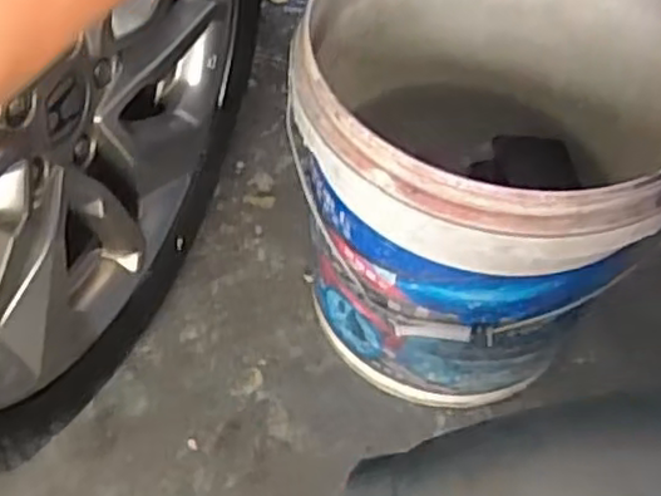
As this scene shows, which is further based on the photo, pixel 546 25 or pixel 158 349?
pixel 158 349

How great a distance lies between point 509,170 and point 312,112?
0.853 feet

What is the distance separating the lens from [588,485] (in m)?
0.49

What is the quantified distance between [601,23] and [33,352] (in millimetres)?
542

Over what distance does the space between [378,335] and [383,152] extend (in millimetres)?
247

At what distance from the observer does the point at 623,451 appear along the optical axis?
49.5 cm

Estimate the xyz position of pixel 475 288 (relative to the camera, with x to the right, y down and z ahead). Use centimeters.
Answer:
(10.6, 2.9, 62.6)

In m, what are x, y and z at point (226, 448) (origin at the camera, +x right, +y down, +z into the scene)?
(-0.098, 0.189, 0.792)

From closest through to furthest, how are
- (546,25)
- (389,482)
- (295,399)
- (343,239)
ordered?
(389,482), (343,239), (546,25), (295,399)

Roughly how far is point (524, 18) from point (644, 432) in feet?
1.30

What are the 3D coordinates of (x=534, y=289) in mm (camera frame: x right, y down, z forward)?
(147, 29, 621)

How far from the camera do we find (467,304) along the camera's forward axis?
25.48 inches

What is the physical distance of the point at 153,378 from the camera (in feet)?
2.68

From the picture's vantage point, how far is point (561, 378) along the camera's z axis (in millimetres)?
830

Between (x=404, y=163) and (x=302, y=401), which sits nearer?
(x=404, y=163)

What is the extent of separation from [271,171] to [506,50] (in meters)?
0.30

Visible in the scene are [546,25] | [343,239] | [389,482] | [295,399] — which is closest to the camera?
[389,482]

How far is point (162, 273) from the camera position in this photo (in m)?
0.83

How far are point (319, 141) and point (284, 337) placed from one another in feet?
1.04

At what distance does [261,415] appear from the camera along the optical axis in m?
0.81

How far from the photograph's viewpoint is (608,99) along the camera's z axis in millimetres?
743

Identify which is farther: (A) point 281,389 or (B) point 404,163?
(A) point 281,389

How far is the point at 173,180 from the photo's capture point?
79.4 centimetres
